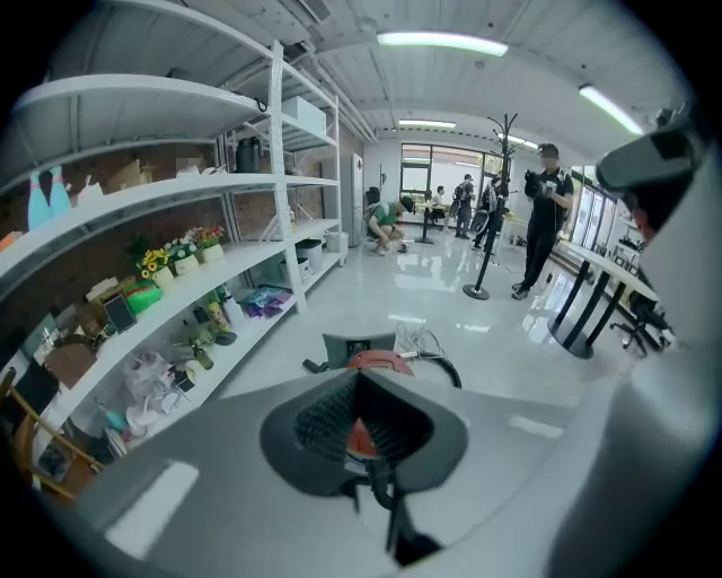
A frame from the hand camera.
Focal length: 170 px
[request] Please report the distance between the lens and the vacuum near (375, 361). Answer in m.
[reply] 0.457 m.
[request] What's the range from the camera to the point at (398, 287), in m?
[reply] 1.655 m from the camera.
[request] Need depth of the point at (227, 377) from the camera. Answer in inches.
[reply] The depth is 30.0 in.
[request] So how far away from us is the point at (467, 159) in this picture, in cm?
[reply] Roughly 369.1 cm.
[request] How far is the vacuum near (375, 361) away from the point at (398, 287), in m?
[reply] Straight line: 1.268 m.
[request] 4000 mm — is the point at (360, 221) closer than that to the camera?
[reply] Yep
